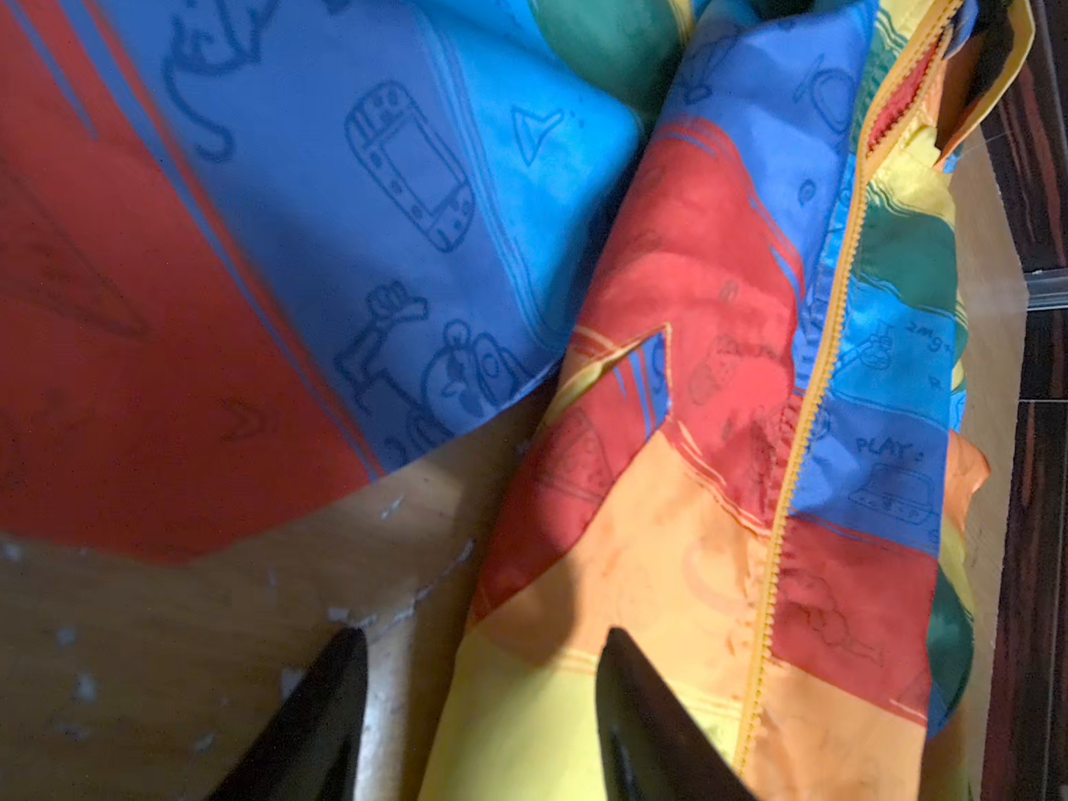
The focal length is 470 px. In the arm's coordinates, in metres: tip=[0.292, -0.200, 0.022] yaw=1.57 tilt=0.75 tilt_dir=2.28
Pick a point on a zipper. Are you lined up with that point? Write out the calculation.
Zipper: pixel (871, 150)
Spot straight below the gripper: (452, 646)
Offset right in the picture ≈ 0.229 m
Offset up in the picture ≈ 0.156 m
Picture right, in the arm's axes = (cos(yaw), sin(yaw)) = (cos(1.57), sin(1.57)) = (0.001, 1.000)
Picture up, in the arm's axes = (-sin(yaw), cos(yaw)) = (-1.000, 0.001)
Move = offset right * picture right + offset up * picture up = 0.229 * (0.001, 1.000) + 0.156 * (-1.000, 0.001) = (-0.156, 0.229) m
New position = tip + move = (0.292, -0.200) + (-0.156, 0.229) = (0.136, 0.029) m
Distance to move = sqrt((-0.156)^2 + 0.229^2) = 0.277 m
Lined up (within 0.02 m)? 0.277 >= 0.02, so no
